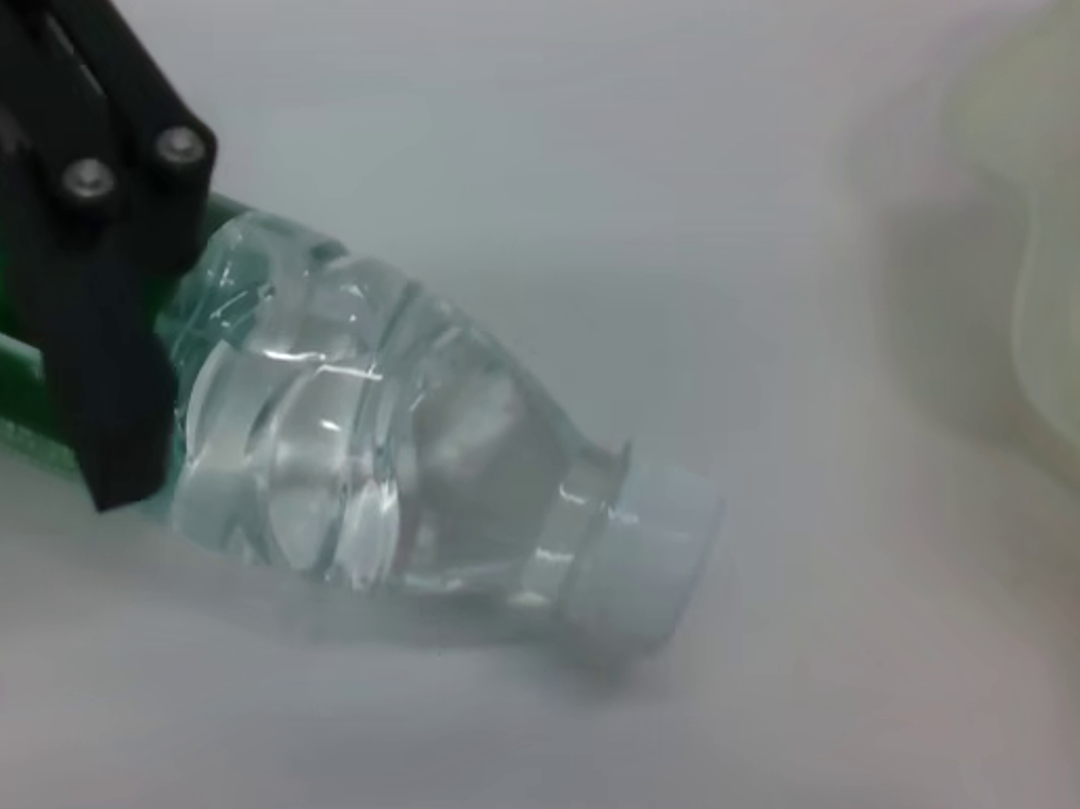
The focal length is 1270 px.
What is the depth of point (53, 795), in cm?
21.3
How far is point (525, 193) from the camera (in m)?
0.310
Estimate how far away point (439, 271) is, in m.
0.292
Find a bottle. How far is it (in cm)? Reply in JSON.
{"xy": [370, 449], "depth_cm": 20.6}
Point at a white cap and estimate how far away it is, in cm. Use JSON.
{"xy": [630, 585], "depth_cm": 20.6}
